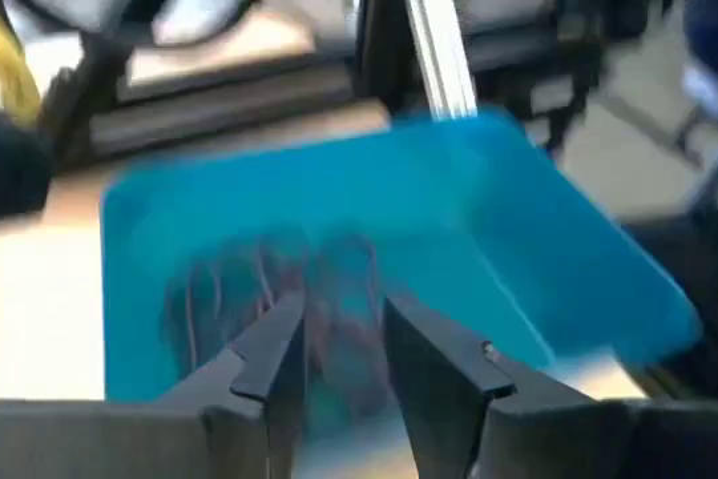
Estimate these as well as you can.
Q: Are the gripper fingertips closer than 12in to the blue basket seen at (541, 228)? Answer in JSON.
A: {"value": true}
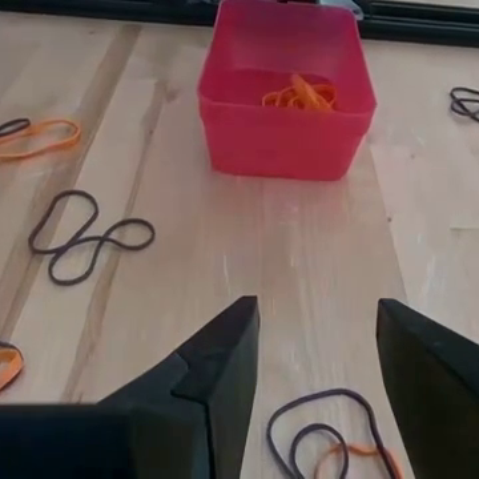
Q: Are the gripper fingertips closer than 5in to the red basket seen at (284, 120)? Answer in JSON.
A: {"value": false}
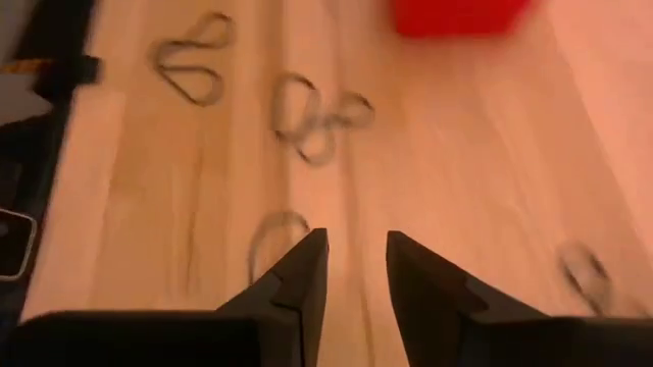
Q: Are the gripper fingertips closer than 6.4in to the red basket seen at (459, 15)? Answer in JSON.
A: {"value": false}
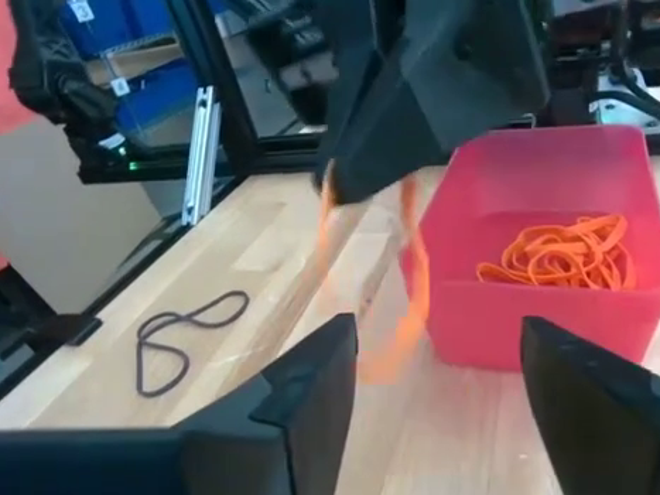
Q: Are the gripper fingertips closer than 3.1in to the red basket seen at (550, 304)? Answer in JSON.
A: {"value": false}
